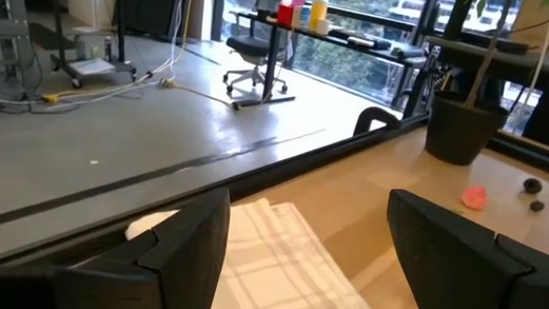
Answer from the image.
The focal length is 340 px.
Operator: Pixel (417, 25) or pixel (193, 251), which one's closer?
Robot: Pixel (193, 251)
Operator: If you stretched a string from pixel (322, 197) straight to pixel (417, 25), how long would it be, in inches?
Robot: 131.2in
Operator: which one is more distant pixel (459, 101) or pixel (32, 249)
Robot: Pixel (459, 101)
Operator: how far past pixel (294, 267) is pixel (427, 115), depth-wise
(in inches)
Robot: 17.0in
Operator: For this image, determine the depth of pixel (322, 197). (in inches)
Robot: 16.9in
